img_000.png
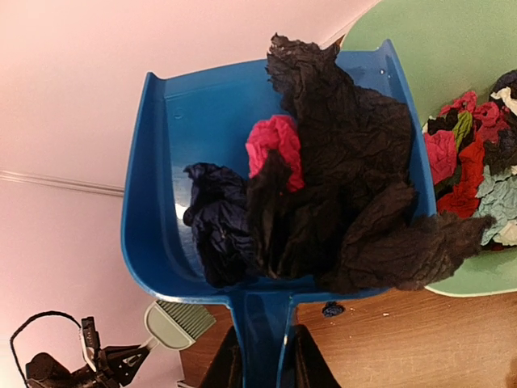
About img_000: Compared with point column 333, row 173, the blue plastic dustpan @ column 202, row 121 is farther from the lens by 3.8 cm.
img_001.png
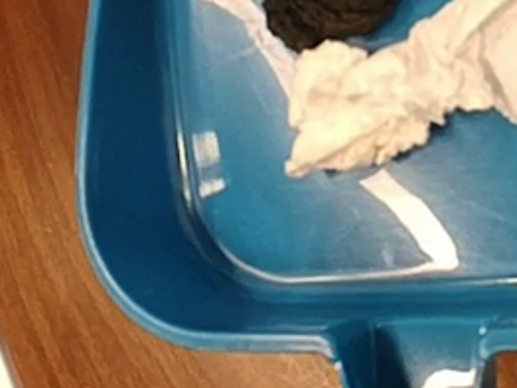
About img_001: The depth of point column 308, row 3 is 10.3 cm.
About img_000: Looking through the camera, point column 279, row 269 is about 7.6 cm away.
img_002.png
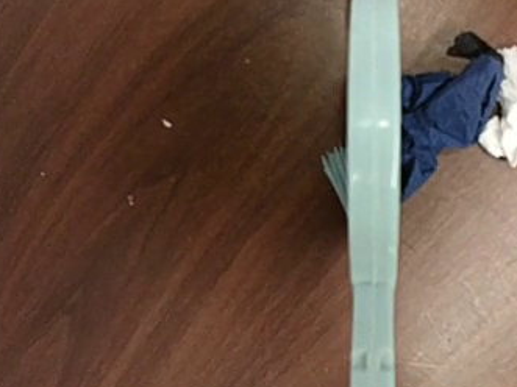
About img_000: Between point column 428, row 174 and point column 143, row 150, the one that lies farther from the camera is point column 143, row 150.
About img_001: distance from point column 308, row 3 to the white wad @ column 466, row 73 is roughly 2.8 cm
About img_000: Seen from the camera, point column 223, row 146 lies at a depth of 12.0 cm.
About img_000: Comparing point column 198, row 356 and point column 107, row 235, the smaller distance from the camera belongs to point column 198, row 356.
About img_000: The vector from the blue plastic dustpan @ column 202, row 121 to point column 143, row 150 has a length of 3.1 cm.
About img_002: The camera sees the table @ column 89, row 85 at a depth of 23.5 cm.
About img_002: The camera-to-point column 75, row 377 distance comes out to 26.2 cm.
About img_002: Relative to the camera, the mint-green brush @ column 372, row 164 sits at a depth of 9.4 cm.
